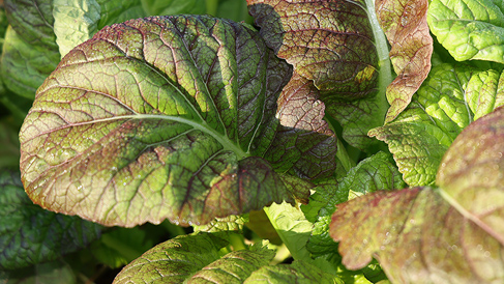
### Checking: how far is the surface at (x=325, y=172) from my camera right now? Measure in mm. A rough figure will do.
603 millimetres.

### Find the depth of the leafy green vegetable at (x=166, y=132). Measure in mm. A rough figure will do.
536 millimetres.

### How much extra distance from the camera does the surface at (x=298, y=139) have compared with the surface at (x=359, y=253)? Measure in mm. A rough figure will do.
112 millimetres.

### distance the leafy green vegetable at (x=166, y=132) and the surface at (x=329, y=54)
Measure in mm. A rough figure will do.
131 millimetres.

